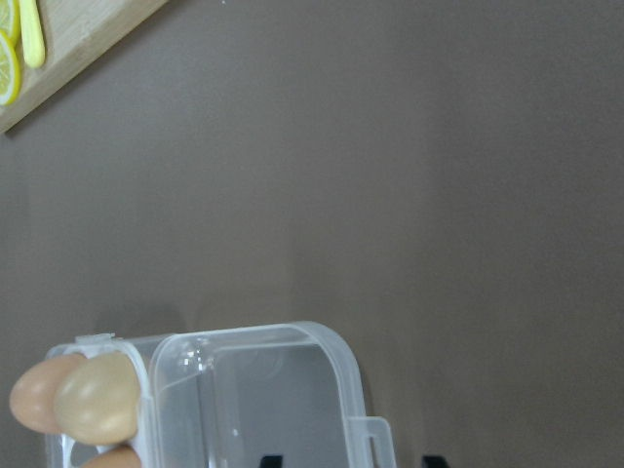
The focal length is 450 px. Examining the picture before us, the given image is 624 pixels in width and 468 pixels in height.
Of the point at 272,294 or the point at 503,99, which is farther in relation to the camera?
the point at 272,294

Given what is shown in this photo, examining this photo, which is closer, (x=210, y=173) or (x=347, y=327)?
(x=347, y=327)

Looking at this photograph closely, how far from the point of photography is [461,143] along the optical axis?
160 millimetres

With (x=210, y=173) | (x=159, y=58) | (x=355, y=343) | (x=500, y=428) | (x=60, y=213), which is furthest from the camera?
(x=60, y=213)

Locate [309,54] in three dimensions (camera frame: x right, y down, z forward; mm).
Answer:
(-2, -80, 201)

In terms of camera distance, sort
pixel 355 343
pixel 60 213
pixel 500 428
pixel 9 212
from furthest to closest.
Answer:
pixel 9 212, pixel 60 213, pixel 355 343, pixel 500 428

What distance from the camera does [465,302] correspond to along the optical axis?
6.22 inches

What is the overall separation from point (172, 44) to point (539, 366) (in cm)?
24.5

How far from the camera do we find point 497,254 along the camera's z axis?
152mm

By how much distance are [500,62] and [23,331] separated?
0.402 m

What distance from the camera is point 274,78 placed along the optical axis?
21.3 centimetres

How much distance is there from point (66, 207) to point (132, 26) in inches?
5.53

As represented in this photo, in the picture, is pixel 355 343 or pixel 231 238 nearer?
pixel 355 343

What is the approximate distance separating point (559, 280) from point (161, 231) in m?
0.207

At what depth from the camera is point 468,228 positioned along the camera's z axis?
15.8 cm

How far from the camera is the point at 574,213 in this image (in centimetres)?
13.9

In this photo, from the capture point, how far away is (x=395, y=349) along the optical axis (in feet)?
0.569

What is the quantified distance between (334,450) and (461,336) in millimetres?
75

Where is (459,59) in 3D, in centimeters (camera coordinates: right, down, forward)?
(5.2, -6.2, 16.1)

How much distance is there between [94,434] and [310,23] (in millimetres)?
207

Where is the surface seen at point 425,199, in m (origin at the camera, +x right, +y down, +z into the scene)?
(0.042, -0.012, 0.167)

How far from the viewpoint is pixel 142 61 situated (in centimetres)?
27.7

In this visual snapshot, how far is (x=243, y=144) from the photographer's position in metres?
0.225
